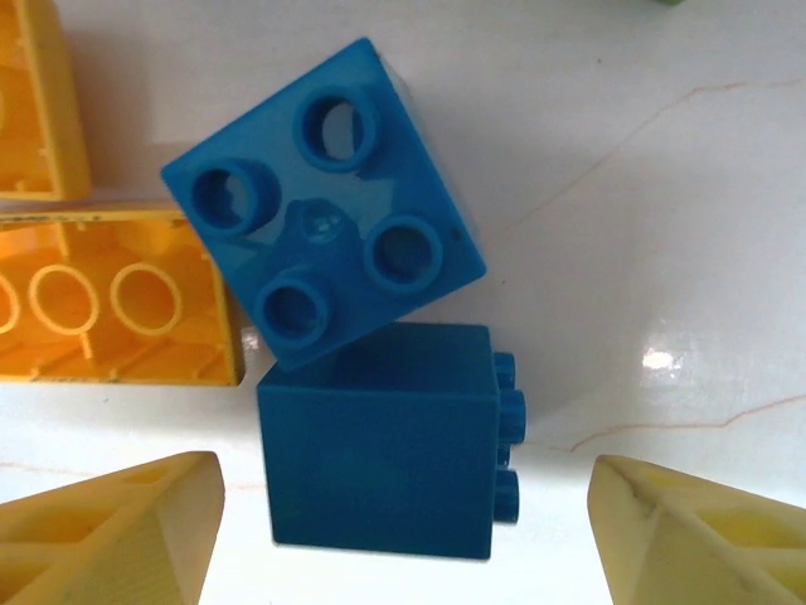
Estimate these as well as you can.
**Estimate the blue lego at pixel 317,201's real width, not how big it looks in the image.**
3.2 centimeters

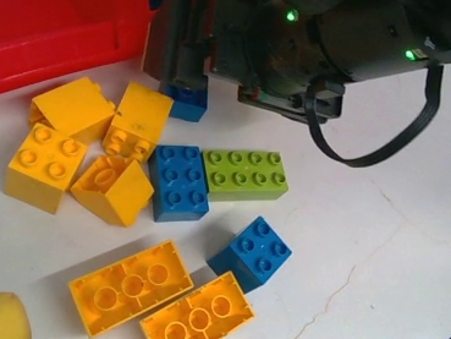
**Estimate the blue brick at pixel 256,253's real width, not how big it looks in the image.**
3.6 centimeters

